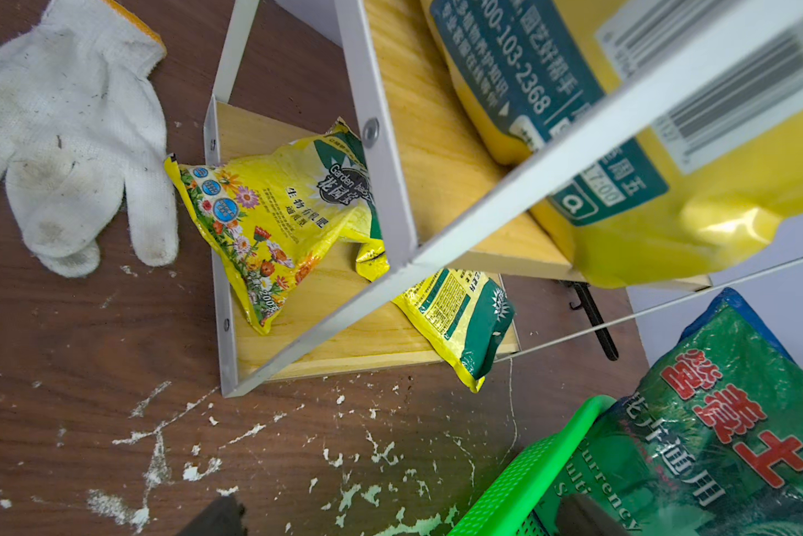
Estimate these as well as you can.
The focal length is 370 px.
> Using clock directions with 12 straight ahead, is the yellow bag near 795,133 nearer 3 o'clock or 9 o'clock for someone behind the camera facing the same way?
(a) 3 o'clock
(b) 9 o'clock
(a) 3 o'clock
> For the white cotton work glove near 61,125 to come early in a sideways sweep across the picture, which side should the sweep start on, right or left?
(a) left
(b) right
(a) left
